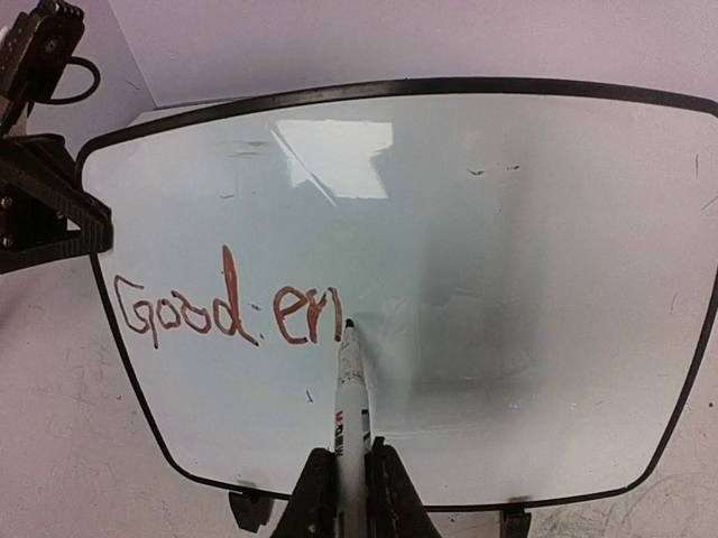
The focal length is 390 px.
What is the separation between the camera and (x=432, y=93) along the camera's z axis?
117 millimetres

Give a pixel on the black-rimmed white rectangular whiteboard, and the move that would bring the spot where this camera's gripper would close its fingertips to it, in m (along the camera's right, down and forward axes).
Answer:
(527, 258), offset (0.062, -0.056, 0.037)

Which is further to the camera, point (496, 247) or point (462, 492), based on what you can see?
point (462, 492)

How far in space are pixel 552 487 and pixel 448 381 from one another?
0.321ft

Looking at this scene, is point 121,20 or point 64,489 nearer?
point 64,489

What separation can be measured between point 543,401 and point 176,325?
171 millimetres

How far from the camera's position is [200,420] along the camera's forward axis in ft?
0.621

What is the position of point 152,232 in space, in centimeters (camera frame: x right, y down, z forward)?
(-8.7, -1.7, 15.4)

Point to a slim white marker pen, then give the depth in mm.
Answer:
(352,387), 113 mm

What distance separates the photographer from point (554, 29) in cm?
40.7

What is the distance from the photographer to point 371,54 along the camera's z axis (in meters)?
0.547

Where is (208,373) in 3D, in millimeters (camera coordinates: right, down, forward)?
(-69, 50, 175)

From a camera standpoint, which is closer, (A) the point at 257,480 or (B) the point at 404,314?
(B) the point at 404,314

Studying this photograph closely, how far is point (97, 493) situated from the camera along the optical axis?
23.3cm

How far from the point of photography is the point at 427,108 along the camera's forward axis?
11.9 centimetres

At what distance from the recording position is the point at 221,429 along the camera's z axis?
0.619 feet

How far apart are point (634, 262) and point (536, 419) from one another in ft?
0.267

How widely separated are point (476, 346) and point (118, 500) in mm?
289

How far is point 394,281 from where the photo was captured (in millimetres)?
143
